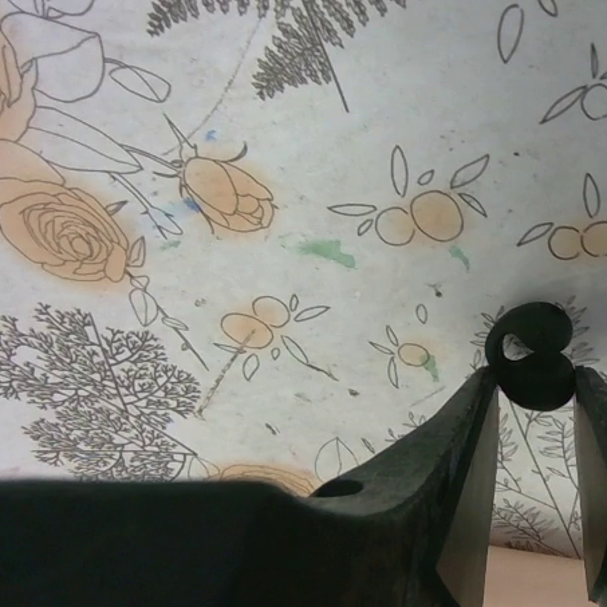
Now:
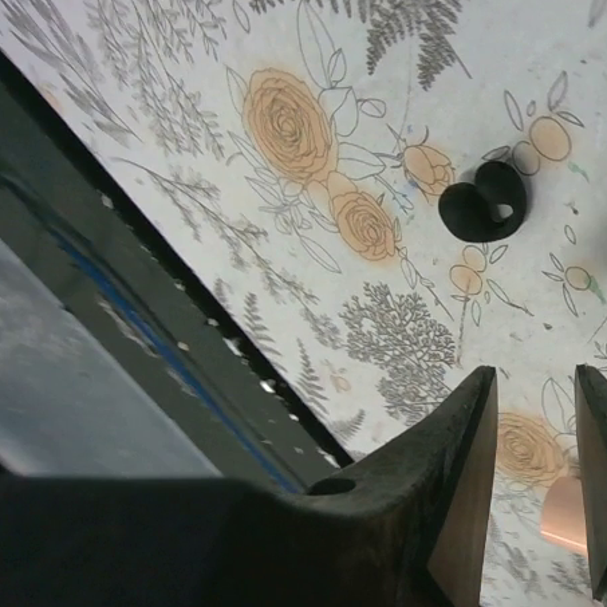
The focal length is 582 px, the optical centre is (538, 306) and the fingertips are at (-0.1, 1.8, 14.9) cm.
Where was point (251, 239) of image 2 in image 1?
out of view
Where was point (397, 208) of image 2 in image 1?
[147, 226]
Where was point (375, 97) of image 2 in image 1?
[152, 70]
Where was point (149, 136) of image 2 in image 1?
out of view
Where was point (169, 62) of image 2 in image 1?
out of view
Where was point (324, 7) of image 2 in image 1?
out of view
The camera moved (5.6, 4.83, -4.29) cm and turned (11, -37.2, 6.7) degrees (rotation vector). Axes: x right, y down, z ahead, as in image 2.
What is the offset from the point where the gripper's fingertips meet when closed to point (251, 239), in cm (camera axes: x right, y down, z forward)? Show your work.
Same point in image 1: out of view, so can't triangulate
Depth by eye ≈ 23.9 cm
Right of the camera = (x − centre x) × depth ÷ focal length = (251 − 538) × 23.9 ÷ 582 = -11.8 cm
Down from the camera = (y − centre y) × depth ÷ focal length = (239 − 306) × 23.9 ÷ 582 = -2.8 cm
Offset = (right, down, depth) − fingertips = (-11.8, -2.8, 23.9) − (-0.1, 1.8, 14.9) = (-11.7, -4.6, 9.0) cm
Between the fingers? no
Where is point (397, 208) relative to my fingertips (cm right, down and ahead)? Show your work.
Same point in image 1: (147, 226)
Lens distortion: small
With the camera's turn undone = (147, 226) rotated by (-11, 37.2, -6.7) degrees = (573, 364)
Disparity in x = 573 − 397 = 176 px
Pixels from centre = 573 − 538 = 35 px
Depth = (focal length × move right − pixels from centre × move ahead) ÷ disparity = (582 × 5.6 − 35 × (-4.29)) ÷ 176 = (3259.2 − (-150.15)) ÷ 176 = 3409.35 ÷ 176 = 19.4 cm
Right of the camera = (x − centre x) × depth ÷ focal length = (397 − 538) × 19.4 ÷ 582 = -4.7 cm
Down from the camera = (y − centre y) × depth ÷ focal length = (208 − 306) × 19.4 ÷ 582 = -3.3 cm
Offset = (right, down, depth) − fingertips = (-4.7, -3.3, 19.4) − (-0.1, 1.8, 14.9) = (-4.6, -5.1, 4.5) cm
Between the fingers? no
